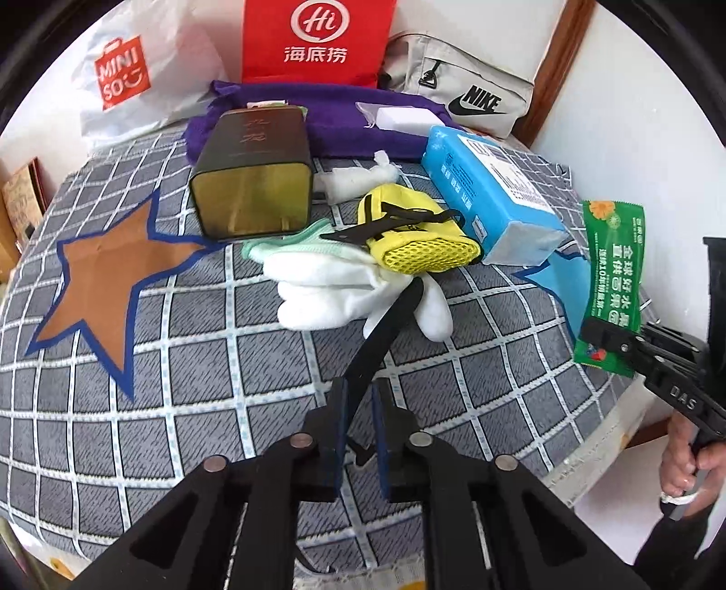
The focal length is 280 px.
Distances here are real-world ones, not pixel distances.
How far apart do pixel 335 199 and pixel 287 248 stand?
0.305 ft

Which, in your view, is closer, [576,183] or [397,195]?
[397,195]

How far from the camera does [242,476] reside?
6.3cm

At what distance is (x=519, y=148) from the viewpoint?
18.73 inches

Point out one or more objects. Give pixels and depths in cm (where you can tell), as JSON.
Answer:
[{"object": "packet", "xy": [610, 290]}, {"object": "grey checked sheet", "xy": [181, 341], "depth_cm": 13.8}, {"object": "purple towel", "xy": [344, 127], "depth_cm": 23.6}, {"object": "white glove", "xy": [327, 290], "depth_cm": 15.0}, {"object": "white shop bag", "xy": [135, 73]}, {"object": "black strap", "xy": [389, 327], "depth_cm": 14.6}]

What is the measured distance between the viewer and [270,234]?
191 millimetres

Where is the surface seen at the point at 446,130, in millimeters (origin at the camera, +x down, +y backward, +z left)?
(-196, -237, -93)

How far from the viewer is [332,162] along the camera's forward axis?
256 millimetres

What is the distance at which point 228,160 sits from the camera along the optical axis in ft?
0.45

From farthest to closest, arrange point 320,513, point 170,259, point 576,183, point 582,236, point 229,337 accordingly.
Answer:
point 576,183 > point 582,236 > point 170,259 > point 229,337 > point 320,513

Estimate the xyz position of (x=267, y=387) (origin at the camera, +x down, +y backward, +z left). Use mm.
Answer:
(38, -139, 48)

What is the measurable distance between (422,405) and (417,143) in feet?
0.88

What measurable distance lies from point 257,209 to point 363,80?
1.224ft

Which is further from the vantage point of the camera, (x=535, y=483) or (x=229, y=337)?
(x=229, y=337)

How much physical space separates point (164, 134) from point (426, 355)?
0.42 m

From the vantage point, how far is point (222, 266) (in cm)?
17.1

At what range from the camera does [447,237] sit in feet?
0.45

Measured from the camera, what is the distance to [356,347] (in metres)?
0.16
